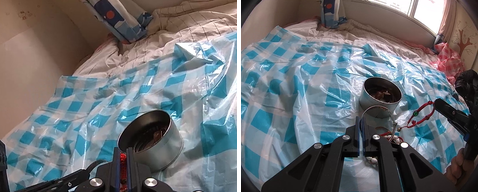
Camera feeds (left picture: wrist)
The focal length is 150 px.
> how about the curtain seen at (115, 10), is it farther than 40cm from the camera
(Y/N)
Y
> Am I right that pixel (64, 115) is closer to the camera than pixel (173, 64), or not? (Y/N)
N
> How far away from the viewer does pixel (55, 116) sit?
About 61.5cm
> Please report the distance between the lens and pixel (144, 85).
About 48.0cm
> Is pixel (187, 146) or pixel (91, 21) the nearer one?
Pixel (187, 146)
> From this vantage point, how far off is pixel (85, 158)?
About 33.5cm
